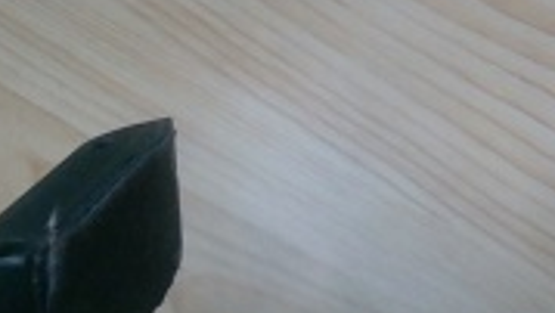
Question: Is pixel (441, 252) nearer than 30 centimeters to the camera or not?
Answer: Yes

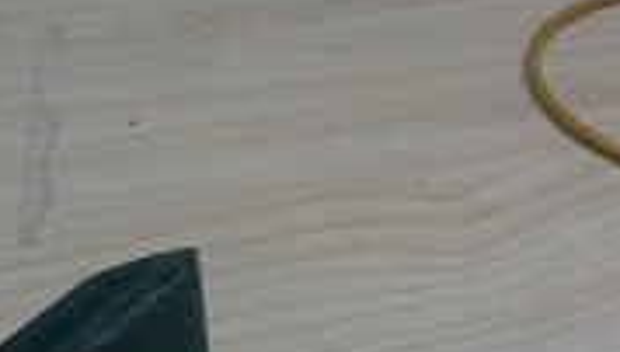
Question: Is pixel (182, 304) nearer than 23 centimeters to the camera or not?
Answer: Yes

